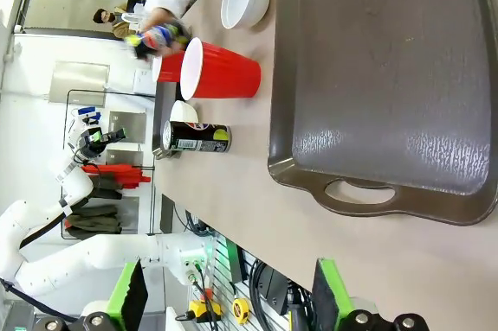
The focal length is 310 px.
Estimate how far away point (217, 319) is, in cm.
93.4
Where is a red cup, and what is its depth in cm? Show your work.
Position in the image: (214, 72)
Edge pixels: (220, 47), (220, 98)
Apparent size = 98 − 47 = 51 px
Physical size ≈ 7.7 cm
Distance from the camera = focal length × physical size / apparent size = 310 × 7.7 / 51 = 46.8 cm
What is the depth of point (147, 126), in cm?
441.7
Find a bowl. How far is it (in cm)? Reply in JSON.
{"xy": [235, 5], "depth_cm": 50.2}
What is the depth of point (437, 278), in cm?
20.4
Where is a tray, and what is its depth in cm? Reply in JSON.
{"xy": [385, 73], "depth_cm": 25.7}
